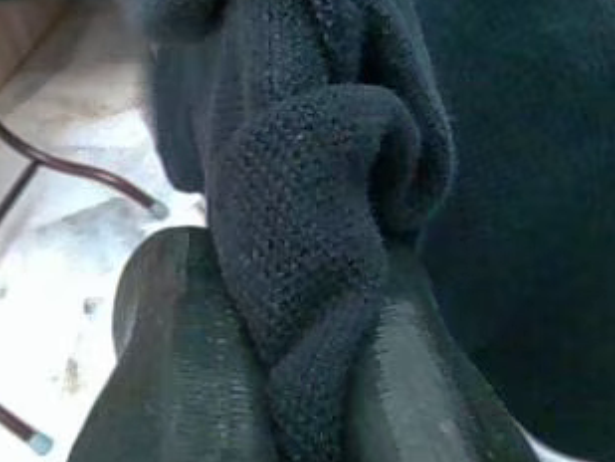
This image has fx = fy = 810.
- Point (480, 381): less than 9 centimeters from camera? True or false?
- true
- Point (369, 313): less than 3 centimeters from camera? True or false?
- false
- Point (307, 251): less than 3 centimeters from camera? True or false?
- false
- Point (114, 214): less than 300 centimeters from camera? True or false?
- true
- Point (317, 455): less than 10 centimeters from camera? True or false?
- true
